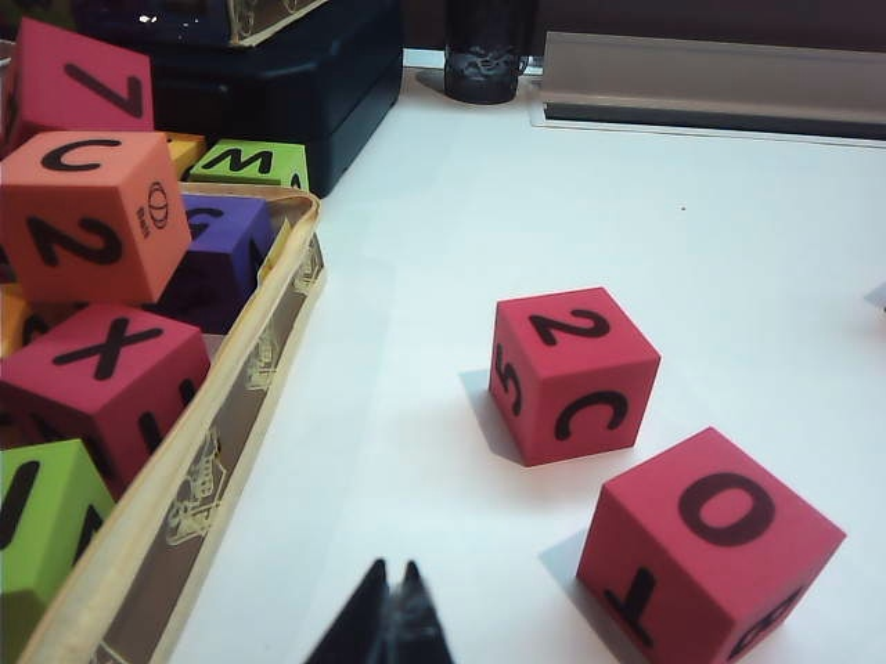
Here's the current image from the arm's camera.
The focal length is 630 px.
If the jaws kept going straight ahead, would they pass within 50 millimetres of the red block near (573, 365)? No.
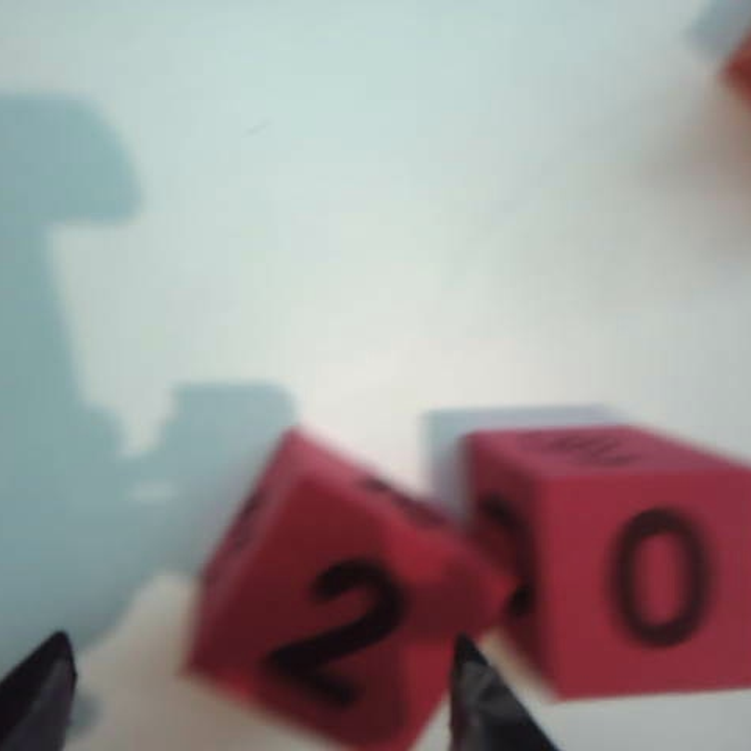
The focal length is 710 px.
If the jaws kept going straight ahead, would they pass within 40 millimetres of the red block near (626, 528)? No.
